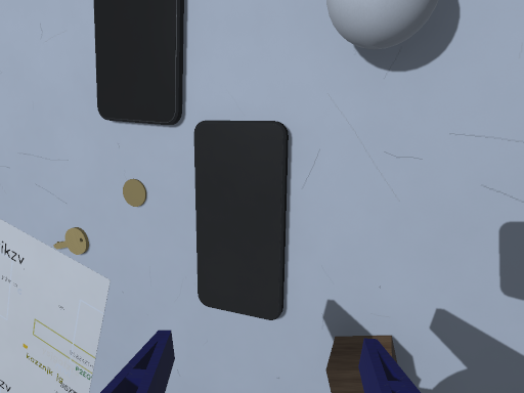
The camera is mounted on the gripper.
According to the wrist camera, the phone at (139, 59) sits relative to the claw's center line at 3.8 inches up.
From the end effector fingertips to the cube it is 4.1 inches.
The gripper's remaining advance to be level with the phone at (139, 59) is 6.8 inches.
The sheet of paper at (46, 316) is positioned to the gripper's left.
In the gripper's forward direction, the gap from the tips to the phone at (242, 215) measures 4.7 inches.
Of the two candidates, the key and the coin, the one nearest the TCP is the coin.
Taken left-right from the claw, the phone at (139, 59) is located 3.9 inches left.
